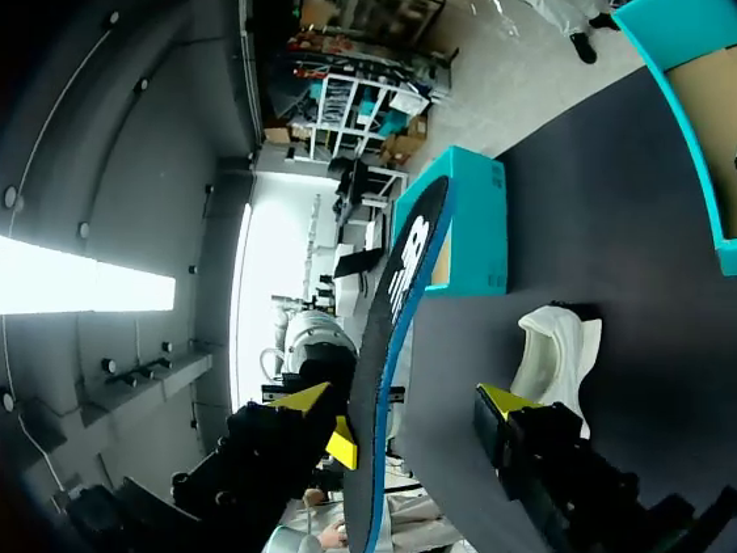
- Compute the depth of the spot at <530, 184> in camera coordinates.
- Depth: 450 millimetres.
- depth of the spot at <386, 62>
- 2432 millimetres.
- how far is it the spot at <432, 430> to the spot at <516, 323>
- Somewhere around 480 millimetres.
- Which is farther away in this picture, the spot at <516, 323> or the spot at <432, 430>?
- The spot at <432, 430> sits farther back.
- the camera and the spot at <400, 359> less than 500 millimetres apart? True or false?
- False.
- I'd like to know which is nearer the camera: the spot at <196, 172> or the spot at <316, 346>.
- The spot at <316, 346>, I think.
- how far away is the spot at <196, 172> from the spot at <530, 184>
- I get 4816 millimetres.
